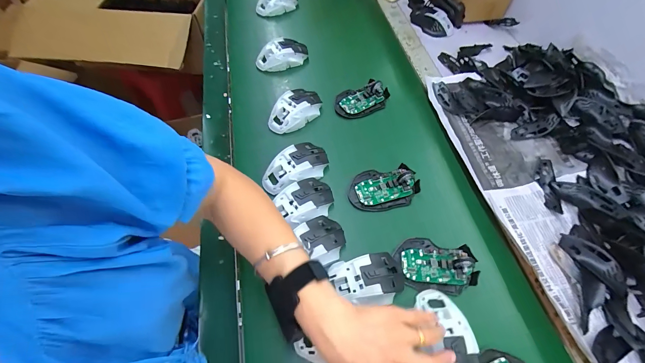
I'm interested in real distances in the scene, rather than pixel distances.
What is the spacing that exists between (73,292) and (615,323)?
58.7 cm

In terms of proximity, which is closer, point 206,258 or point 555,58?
point 206,258

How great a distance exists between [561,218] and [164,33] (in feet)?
3.882

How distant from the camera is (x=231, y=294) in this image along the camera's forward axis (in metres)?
0.400

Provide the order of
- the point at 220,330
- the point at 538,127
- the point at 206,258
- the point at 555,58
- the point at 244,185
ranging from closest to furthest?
the point at 244,185 → the point at 220,330 → the point at 206,258 → the point at 538,127 → the point at 555,58

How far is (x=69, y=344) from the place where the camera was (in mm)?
183

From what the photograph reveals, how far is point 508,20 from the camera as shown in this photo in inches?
28.46

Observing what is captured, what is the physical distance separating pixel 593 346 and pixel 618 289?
3.81 inches

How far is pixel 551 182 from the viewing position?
19.02 inches

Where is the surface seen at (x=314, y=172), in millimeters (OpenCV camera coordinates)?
(-13, -15, 481)

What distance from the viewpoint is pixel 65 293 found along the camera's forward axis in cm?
18.3

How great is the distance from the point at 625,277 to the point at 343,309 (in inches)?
16.51

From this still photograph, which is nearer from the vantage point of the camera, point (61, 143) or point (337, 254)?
point (61, 143)

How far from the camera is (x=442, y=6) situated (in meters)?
0.759

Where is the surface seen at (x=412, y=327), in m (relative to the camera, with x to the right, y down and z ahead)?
(0.093, 0.151, 0.304)

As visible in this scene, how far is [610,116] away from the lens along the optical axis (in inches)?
19.80

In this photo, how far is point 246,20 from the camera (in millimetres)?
845

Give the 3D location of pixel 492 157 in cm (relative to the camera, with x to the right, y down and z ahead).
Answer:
(30.2, -4.3, 52.3)

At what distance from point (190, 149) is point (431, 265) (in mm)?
346

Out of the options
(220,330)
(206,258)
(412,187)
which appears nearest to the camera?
(220,330)

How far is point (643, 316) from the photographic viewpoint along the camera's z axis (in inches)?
15.53

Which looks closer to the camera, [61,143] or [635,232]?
[61,143]

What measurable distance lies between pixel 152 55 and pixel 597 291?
1354mm
